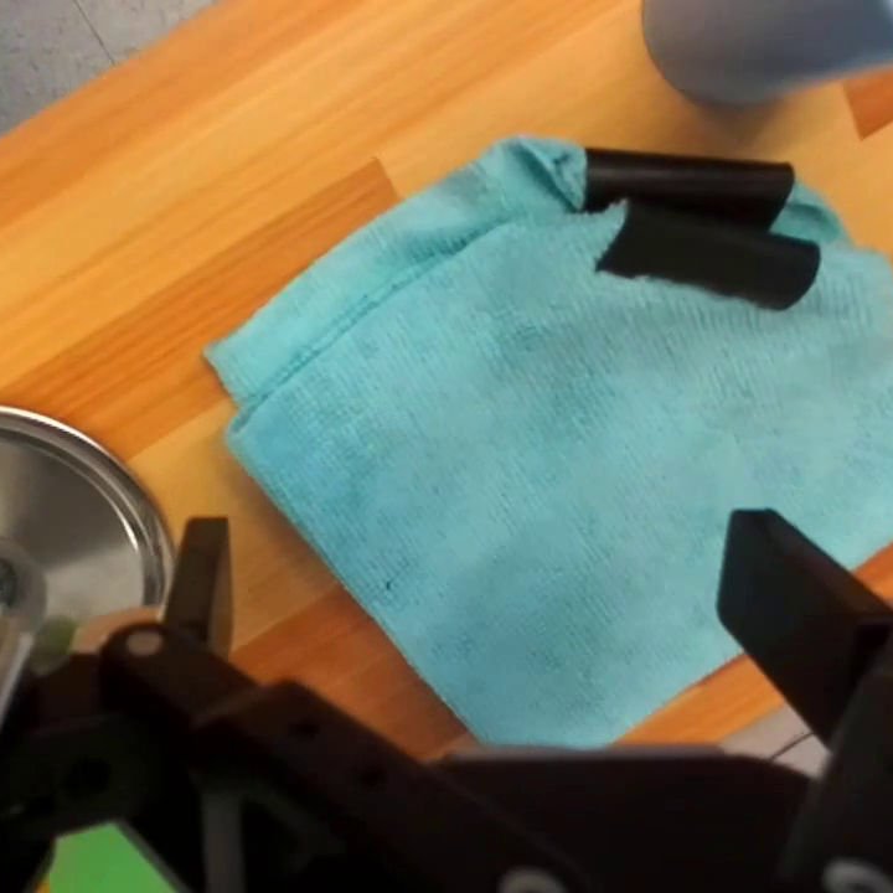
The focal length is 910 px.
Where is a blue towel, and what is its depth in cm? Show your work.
Position in the image: (517, 419)
Edge pixels: (345, 585), (842, 233)
Apparent size = sqrt((842 - 345)^2 + (585 - 233)^2) = 609 px
Actual size ≈ 15.5 cm
Distance = focal length * actual size / apparent size = 910 * 15.5 / 609 = 23.2 cm
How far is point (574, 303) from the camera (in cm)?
23.1
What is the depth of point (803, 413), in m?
0.252
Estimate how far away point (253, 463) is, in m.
0.231
